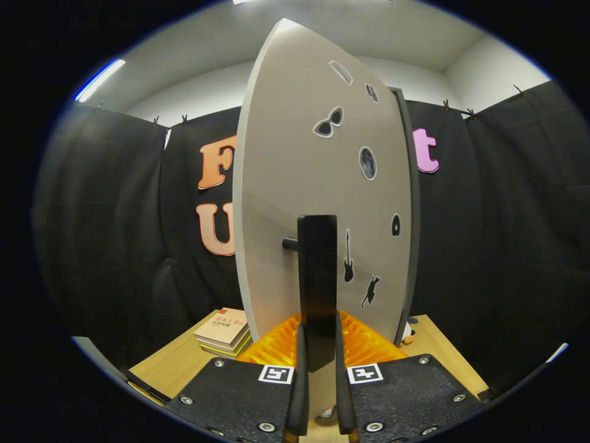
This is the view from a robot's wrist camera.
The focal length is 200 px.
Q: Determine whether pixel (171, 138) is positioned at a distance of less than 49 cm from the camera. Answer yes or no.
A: no
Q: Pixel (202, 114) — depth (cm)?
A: Maybe 103.5 cm.
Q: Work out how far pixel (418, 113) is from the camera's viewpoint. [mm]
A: The depth is 746 mm.
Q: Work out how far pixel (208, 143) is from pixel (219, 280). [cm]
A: About 83.1 cm, straight-line.
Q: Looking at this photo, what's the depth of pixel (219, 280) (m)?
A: The camera is 0.916 m from pixel (219, 280).
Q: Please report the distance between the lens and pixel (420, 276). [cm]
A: Roughly 75.8 cm.
